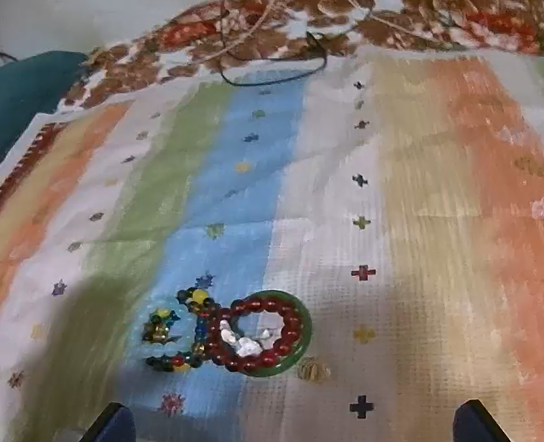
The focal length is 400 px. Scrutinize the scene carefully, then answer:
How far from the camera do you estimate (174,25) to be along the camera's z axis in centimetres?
92.7

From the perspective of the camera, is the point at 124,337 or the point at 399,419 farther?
the point at 124,337

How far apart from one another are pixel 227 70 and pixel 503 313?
2.105 feet

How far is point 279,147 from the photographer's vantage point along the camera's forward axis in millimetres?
489

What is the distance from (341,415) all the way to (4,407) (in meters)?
0.321

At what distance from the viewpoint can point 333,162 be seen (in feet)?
1.416

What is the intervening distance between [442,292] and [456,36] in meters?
0.588

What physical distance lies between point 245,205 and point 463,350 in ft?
0.834

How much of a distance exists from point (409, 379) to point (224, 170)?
32.7 cm

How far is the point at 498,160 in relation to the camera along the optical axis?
38.9 cm

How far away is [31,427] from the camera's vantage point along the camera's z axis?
275 mm

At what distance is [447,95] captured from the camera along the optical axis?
1.666 ft

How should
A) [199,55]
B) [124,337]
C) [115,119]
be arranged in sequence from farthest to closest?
[199,55] → [115,119] → [124,337]

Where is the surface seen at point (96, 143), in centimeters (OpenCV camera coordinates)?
(-30.5, -14.7, 65.2)

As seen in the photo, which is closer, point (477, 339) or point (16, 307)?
point (477, 339)

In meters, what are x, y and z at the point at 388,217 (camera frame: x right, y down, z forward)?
(0.106, -0.005, 0.358)

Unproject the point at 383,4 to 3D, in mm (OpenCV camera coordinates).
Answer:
(219, -469, 738)

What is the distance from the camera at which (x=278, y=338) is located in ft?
0.960

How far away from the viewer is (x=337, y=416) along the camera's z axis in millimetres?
238

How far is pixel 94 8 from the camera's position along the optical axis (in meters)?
0.930

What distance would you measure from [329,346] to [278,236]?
12.7cm

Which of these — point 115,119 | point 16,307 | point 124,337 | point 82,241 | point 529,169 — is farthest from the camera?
point 115,119
